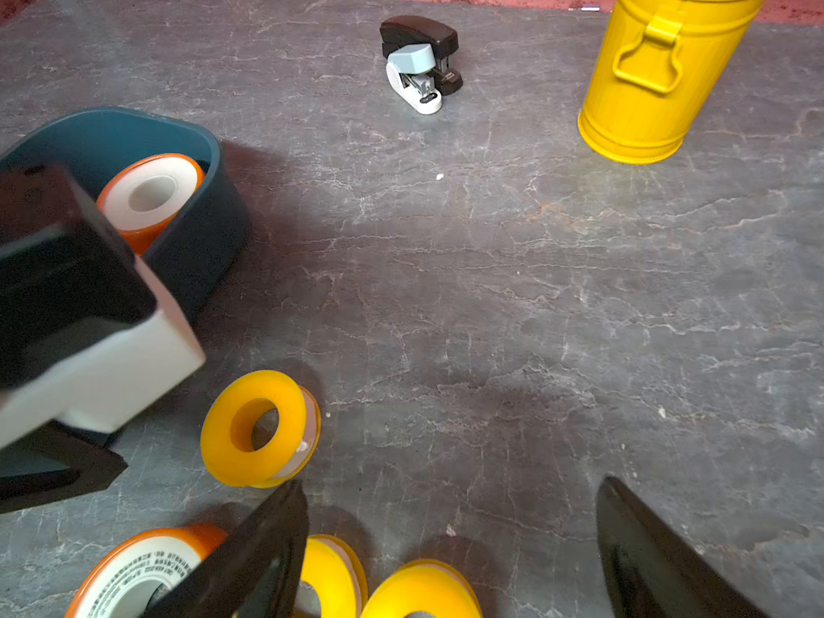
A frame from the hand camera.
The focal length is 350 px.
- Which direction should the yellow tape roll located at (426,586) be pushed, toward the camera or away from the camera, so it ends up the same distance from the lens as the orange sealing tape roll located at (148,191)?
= away from the camera
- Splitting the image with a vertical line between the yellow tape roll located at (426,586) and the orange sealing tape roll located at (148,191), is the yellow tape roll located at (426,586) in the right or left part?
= right
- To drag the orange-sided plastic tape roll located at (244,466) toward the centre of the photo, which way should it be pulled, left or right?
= right
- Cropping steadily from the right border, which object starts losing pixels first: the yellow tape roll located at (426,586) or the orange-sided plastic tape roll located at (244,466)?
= the yellow tape roll
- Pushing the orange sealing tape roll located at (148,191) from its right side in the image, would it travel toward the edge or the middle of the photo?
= the edge
